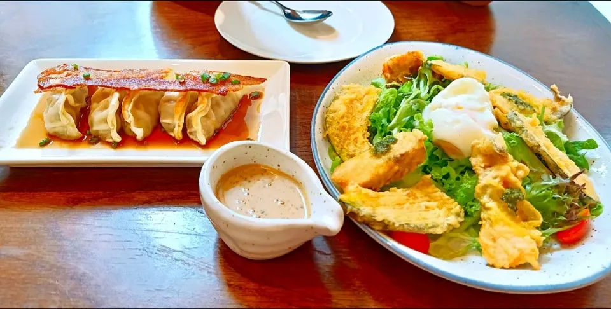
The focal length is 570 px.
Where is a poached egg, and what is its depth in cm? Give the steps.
Location: (461, 117)
Edges: (456, 158), (466, 77)
Apparent span = √((466 − 456)² + (158 − 77)²) = 82 px
Actual span ≈ 6.3 cm
Distance = focal length × actual span / apparent span = 570 × 6.3 / 82 = 43.8 cm
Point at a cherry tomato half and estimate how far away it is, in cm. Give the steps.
Location: (412, 240)
Edges: (390, 233), (429, 245)
Apparent span = √((429 − 390)² + (245 − 233)²) = 41 px
Actual span ≈ 2.7 cm
Distance = focal length × actual span / apparent span = 570 × 2.7 / 41 = 37.5 cm
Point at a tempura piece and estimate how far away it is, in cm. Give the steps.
Location: (505, 208)
Edges: (488, 140), (519, 264)
Apparent span = √((519 − 488)² + (264 − 140)²) = 128 px
Actual span ≈ 8.8 cm
Distance = focal length × actual span / apparent span = 570 × 8.8 / 128 = 39.2 cm
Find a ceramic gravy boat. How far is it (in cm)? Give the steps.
Location: (266, 228)
Edges: (200, 173), (334, 234)
Apparent span = √((334 − 200)² + (234 − 173)²) = 147 px
Actual span ≈ 9.3 cm
Distance = focal length × actual span / apparent span = 570 × 9.3 / 147 = 36.1 cm
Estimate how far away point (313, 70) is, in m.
0.575
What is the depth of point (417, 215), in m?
0.386
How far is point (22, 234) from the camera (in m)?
0.400
